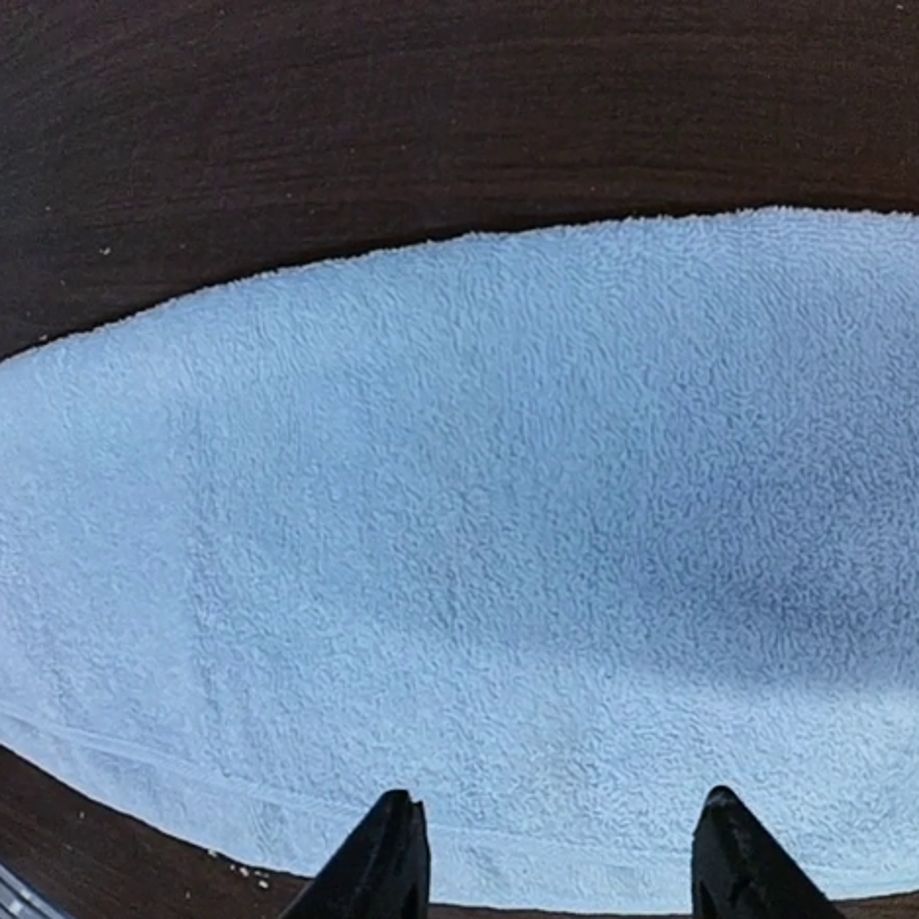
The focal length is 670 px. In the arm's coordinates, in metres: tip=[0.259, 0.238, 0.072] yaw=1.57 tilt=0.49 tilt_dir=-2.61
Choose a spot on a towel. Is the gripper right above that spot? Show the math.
Towel: pixel (557, 530)
Spot straight below the gripper: (622, 699)
Offset right in the image ≈ -0.015 m
Offset up in the image ≈ 0.041 m
Image right, in the arm's axes = (cos(yaw), sin(yaw)) = (cos(1.57), sin(1.57)) = (0.001, 1.000)
Image up, in the arm's axes = (-sin(yaw), cos(yaw)) = (-1.000, 0.001)
Move = offset right × image right + offset up × image up = -0.015 × (0.001, 1.000) + 0.041 × (-1.000, 0.001) = (-0.041, -0.015) m
Goal = tip + move = (0.259, 0.238) + (-0.041, -0.015) = (0.218, 0.223) m
Distance to move = √((-0.041)² + (-0.015)²) = 0.044 m
Lined up (within 0.02 m)? 0.044 ≥ 0.02, so no
